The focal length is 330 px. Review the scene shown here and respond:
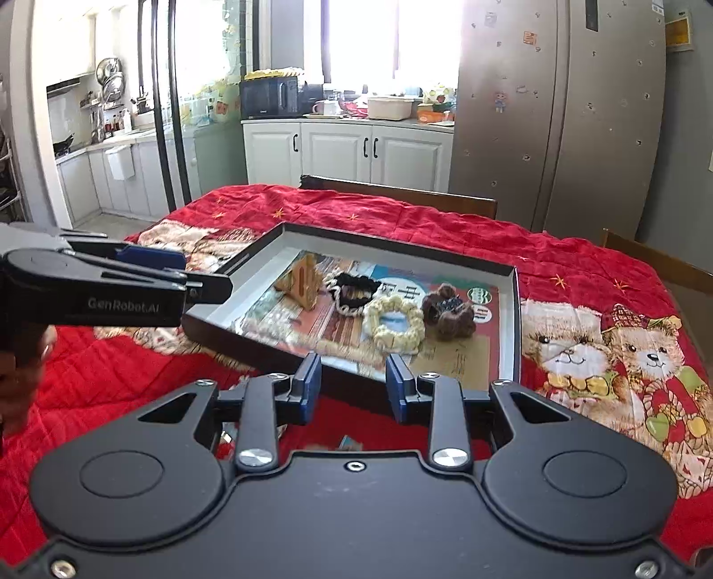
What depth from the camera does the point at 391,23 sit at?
1679mm

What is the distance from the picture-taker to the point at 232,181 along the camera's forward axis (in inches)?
86.55

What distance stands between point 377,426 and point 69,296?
0.223m

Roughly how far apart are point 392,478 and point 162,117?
200.8cm

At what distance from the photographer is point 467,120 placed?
115.8cm

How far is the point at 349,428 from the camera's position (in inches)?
9.42

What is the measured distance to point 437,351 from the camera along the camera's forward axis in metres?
0.299

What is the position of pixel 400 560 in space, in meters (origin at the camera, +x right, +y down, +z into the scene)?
(0.006, 0.038, 0.033)

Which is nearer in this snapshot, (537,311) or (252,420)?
(252,420)

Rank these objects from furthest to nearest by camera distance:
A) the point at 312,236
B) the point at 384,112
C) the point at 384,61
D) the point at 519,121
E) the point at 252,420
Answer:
the point at 384,61 → the point at 384,112 → the point at 519,121 → the point at 312,236 → the point at 252,420

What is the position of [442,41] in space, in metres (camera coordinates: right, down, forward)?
(0.550, -1.489, 1.621)

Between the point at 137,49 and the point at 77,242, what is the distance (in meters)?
3.956

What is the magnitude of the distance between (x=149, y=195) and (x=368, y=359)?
2.793 meters

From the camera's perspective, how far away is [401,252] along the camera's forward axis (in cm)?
41.2

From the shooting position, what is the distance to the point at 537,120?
41.00 inches

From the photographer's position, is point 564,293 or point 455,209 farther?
point 455,209

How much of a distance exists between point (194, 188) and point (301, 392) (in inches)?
88.46

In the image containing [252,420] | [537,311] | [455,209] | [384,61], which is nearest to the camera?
[252,420]

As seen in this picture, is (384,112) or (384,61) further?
(384,61)

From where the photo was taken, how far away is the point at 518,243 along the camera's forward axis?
19.45 inches

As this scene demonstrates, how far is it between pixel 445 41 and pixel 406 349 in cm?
209.9

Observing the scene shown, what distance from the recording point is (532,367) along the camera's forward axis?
28.2cm

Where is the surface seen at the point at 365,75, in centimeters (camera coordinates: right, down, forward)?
(7.2, -137.3, 192.5)
